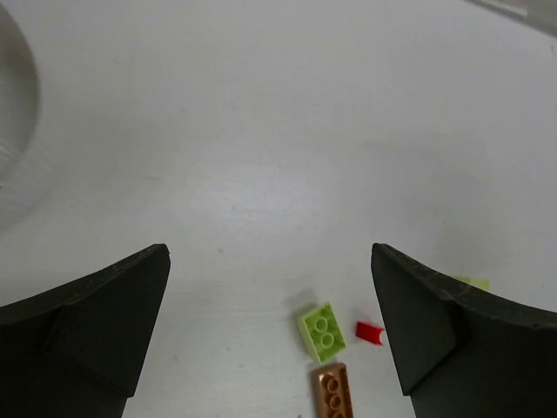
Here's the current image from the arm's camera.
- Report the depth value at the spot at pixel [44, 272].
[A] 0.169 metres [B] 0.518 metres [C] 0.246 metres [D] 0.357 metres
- [C] 0.246 metres
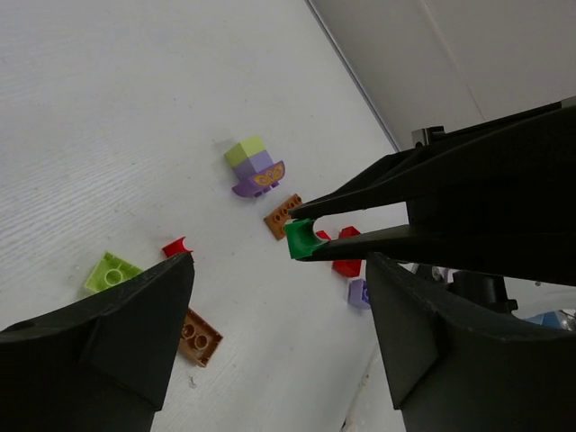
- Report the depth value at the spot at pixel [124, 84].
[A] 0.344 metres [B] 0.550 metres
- [A] 0.344 metres
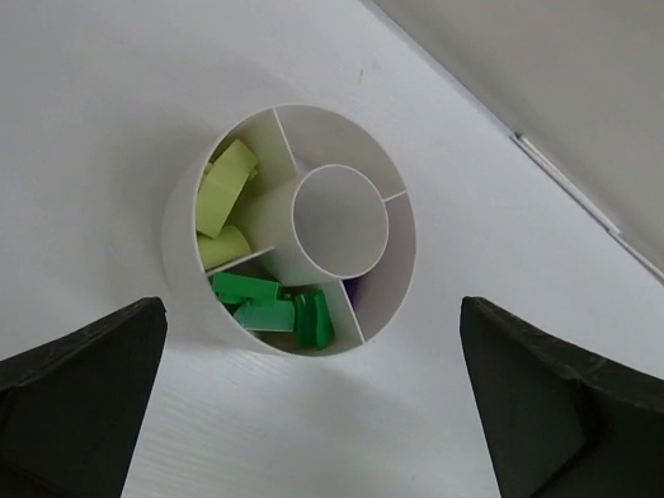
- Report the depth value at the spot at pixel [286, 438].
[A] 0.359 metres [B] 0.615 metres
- [A] 0.359 metres
